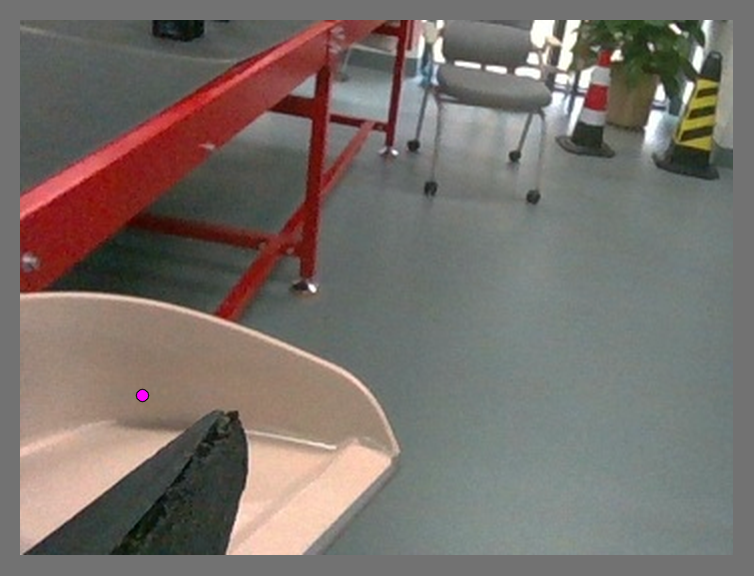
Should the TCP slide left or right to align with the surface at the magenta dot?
left
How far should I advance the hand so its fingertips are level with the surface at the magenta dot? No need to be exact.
0.18 metres
